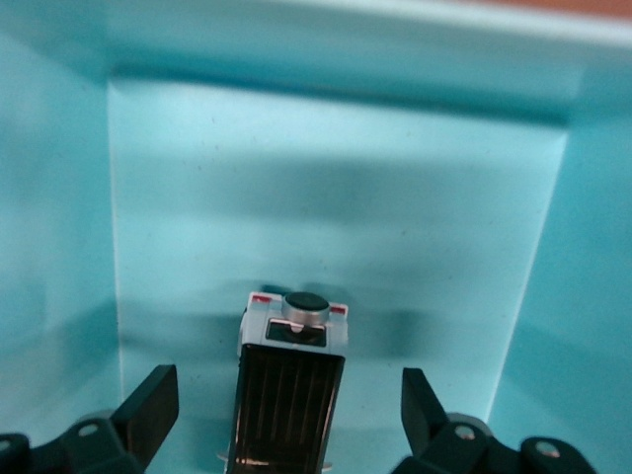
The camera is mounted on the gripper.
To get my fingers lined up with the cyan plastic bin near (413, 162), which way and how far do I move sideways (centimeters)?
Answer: right 5.7 centimeters
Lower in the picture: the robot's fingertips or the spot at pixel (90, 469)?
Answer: the spot at pixel (90, 469)
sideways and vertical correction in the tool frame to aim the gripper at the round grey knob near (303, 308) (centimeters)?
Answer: right 0.4 centimeters, then up 2.7 centimeters
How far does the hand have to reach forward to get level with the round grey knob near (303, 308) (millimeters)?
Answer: around 11 millimeters
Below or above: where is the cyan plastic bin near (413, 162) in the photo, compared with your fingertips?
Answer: above
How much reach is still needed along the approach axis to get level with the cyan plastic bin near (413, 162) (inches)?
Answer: around 1.3 inches
